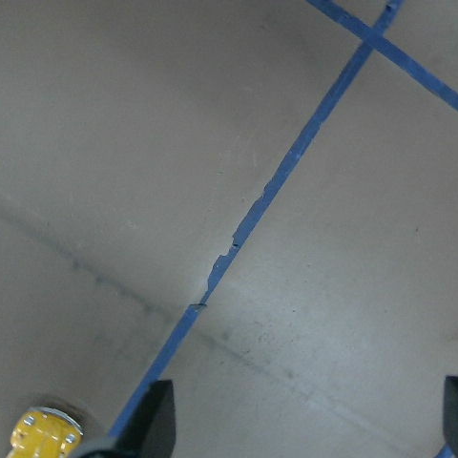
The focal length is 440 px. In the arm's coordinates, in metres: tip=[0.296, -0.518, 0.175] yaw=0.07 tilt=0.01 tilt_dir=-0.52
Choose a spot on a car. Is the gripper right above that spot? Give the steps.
Car: at (46, 433)
Where the gripper would land: (287, 282)
Error right in the image ~ -0.182 m
Error up in the image ~ -0.108 m
Image right, in the arm's axes = (cos(yaw), sin(yaw)) = (cos(0.07), sin(0.07)) = (0.998, 0.070)
Image up, in the arm's axes = (-sin(yaw), cos(yaw)) = (-0.070, 0.998)
Move = error right * image right + error up * image up = -0.182 * (0.998, 0.070) + (-0.108) * (-0.070, 0.998) = (-0.174, -0.121) m
New position = tip + move = (0.296, -0.518) + (-0.174, -0.121) = (0.122, -0.639) m
Length of the move = sqrt((-0.174)**2 + (-0.121)**2) = 0.212 m
Lined up (within 0.02 m)? 0.212 >= 0.02, so no
